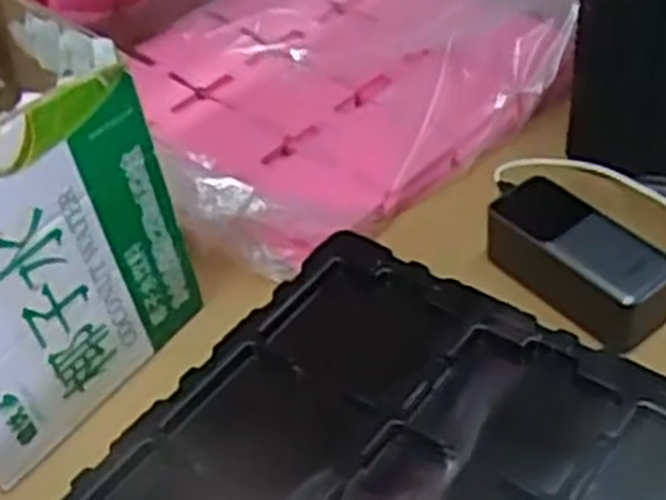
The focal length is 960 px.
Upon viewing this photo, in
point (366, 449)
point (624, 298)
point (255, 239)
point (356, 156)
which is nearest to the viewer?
point (366, 449)

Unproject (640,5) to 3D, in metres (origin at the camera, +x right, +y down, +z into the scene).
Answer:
(0.208, -0.163, 0.658)

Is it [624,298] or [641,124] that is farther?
[641,124]

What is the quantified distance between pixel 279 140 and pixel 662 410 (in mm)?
386

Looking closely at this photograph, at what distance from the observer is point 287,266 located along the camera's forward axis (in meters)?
0.683

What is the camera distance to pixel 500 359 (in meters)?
0.552

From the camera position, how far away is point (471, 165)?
29.69 inches

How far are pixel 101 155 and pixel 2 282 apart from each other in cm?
8.9

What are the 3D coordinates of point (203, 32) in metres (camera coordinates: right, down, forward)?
(-0.110, -0.185, 0.881)

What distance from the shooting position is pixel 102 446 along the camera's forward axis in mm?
618

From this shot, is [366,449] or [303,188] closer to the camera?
[366,449]

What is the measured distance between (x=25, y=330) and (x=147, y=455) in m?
0.105

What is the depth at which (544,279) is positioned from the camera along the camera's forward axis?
2.118ft

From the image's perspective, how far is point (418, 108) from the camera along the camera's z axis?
75.4 centimetres

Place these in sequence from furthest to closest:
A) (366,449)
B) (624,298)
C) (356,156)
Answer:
(356,156) > (624,298) > (366,449)

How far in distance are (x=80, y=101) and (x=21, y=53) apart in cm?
13.2

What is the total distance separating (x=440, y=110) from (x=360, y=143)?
67mm

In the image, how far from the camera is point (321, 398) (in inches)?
21.27

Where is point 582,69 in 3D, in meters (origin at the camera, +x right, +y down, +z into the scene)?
(0.184, -0.131, 0.715)

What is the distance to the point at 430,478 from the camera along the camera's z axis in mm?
492

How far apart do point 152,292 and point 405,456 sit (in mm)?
217

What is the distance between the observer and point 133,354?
25.10 inches

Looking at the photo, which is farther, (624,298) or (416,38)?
(416,38)
